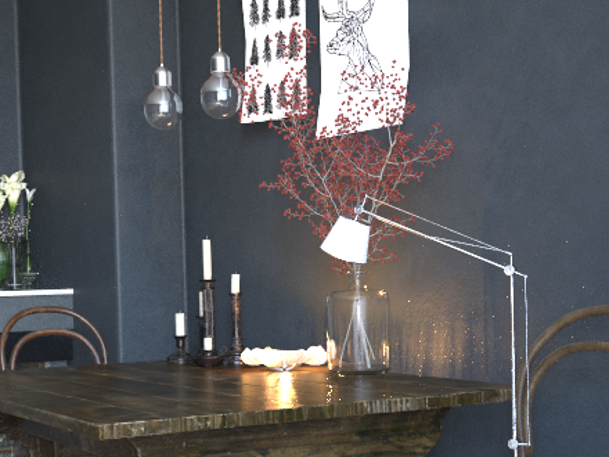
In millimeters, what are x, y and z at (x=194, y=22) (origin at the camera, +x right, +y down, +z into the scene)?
(-430, -797, 4818)

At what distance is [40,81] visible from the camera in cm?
547

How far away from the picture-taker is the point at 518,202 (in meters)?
3.22

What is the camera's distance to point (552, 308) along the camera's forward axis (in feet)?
10.2

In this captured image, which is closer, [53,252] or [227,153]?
[227,153]

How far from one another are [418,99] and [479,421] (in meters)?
0.94

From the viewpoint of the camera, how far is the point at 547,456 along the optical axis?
123 inches

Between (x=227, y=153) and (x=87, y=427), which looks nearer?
(x=87, y=427)

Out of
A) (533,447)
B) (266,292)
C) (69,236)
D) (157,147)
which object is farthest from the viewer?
(69,236)

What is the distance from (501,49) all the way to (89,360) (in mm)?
2451

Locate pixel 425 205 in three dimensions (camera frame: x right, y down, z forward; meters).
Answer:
(0.34, -0.06, 3.55)

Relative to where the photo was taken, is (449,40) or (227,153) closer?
(449,40)

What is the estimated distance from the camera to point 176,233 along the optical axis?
4891 mm

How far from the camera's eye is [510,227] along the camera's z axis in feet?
10.6

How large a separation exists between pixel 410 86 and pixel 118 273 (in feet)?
5.38

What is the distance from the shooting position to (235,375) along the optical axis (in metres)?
3.47

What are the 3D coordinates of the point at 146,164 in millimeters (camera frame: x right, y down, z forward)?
(-626, -253, 4836)

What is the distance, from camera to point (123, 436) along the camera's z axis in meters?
2.42

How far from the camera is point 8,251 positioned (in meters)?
5.23

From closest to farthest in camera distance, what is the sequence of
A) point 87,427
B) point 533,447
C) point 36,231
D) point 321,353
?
point 87,427, point 533,447, point 321,353, point 36,231

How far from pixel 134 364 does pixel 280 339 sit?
1.79 ft

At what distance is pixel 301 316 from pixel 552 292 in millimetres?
1223

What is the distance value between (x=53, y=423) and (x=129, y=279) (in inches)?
85.7
